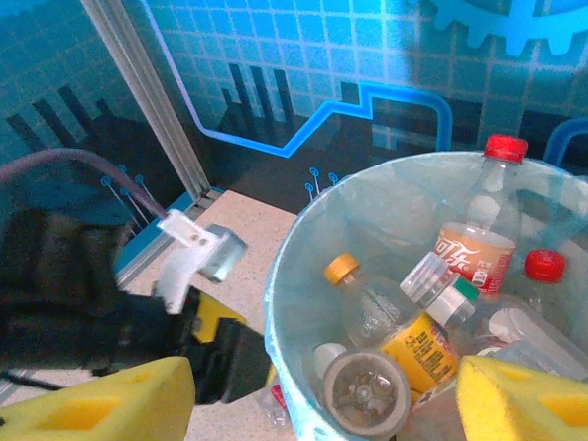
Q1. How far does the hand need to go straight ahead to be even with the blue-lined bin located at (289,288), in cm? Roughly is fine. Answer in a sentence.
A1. To be level with the blue-lined bin located at (289,288), the gripper must still advance 18 centimeters.

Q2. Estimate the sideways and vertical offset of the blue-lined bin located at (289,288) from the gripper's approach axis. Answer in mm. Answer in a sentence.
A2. The in-plane displacement from the gripper axis to the blue-lined bin located at (289,288) amounts to 25 millimeters to the left and 98 millimeters down.

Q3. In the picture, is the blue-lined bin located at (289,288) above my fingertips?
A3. Yes.

